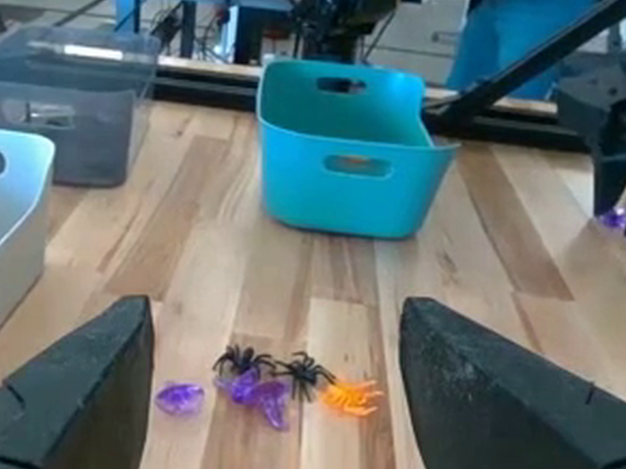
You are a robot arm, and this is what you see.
Query: Depth-wise, point (x=390, y=388) or the table at (x=538, y=282): which comes first?
Result: Point (x=390, y=388).
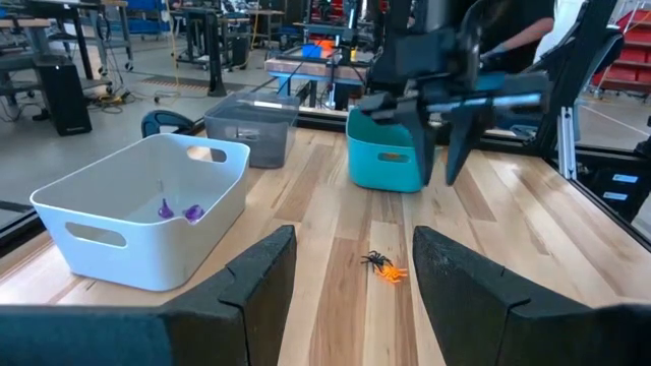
Query: Depth-wise, point (x=248, y=261) or the white bin at (x=122, y=244): which comes first?
Result: Point (x=248, y=261).
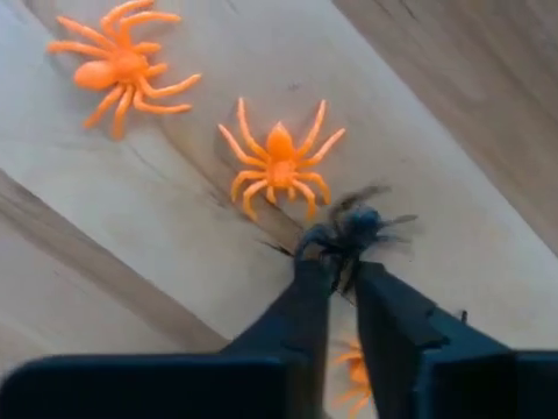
Query: Depth-wise, the black spider at (x=358, y=227) or point (x=485, y=339): which comes first?
Result: Point (x=485, y=339).
